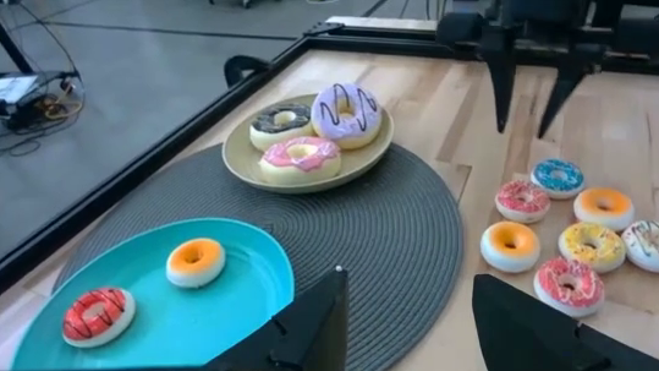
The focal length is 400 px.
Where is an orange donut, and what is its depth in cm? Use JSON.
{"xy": [195, 261], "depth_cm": 34.2}
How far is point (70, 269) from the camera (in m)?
0.364
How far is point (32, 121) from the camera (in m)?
2.682
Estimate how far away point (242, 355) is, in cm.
6.1
